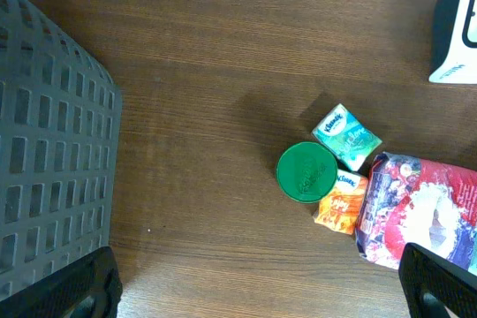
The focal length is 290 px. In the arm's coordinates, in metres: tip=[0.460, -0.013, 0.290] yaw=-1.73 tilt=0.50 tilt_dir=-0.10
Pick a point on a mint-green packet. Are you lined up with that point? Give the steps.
Mint-green packet: at (339, 132)
Spot straight below the gripper: (267, 195)
Error right in the picture: about 0.090 m
Error up in the picture: about 0.082 m
Picture right, in the arm's axes = (cos(yaw), sin(yaw)) = (cos(-1.73), sin(-1.73)) = (-0.159, -0.987)
Picture up, in the arm's axes = (-sin(yaw), cos(yaw)) = (0.987, -0.159)
Move = error right * picture right + error up * picture up = 0.090 * (-0.159, -0.987) + 0.082 * (0.987, -0.159) = (0.067, -0.102) m
Goal = tip + move = (0.460, -0.013) + (0.067, -0.102) = (0.527, -0.115) m
Distance to move = sqrt(0.067^2 + (-0.102)^2) = 0.122 m
Lined up (within 0.02 m)? 0.122 >= 0.02, so no
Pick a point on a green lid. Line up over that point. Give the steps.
Green lid: at (307, 169)
Spot straight below the gripper: (267, 195)
Error right in the picture: about 0.044 m
Error up in the picture: about 0.034 m
Picture right, in the arm's axes = (cos(yaw), sin(yaw)) = (cos(-1.73), sin(-1.73)) = (-0.159, -0.987)
Picture up, in the arm's axes = (-sin(yaw), cos(yaw)) = (0.987, -0.159)
Move = error right * picture right + error up * picture up = 0.044 * (-0.159, -0.987) + 0.034 * (0.987, -0.159) = (0.027, -0.049) m
Goal = tip + move = (0.460, -0.013) + (0.027, -0.049) = (0.487, -0.062) m
Distance to move = sqrt(0.027^2 + (-0.049)^2) = 0.056 m
Lined up to begin with (within 0.02 m)? 0.056 >= 0.02, so no
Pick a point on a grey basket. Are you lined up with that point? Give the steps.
Grey basket: at (50, 100)
Spot straight below the gripper: (267, 195)
Error right in the picture: about -0.190 m
Error up in the picture: about 0.092 m
Picture right, in the arm's axes = (cos(yaw), sin(yaw)) = (cos(-1.73), sin(-1.73)) = (-0.159, -0.987)
Picture up, in the arm's axes = (-sin(yaw), cos(yaw)) = (0.987, -0.159)
Move = error right * picture right + error up * picture up = -0.190 * (-0.159, -0.987) + 0.092 * (0.987, -0.159) = (0.121, 0.173) m
Goal = tip + move = (0.460, -0.013) + (0.121, 0.173) = (0.581, 0.160) m
Distance to move = sqrt(0.121^2 + 0.173^2) = 0.211 m
Lined up (within 0.02 m)? 0.211 >= 0.02, so no
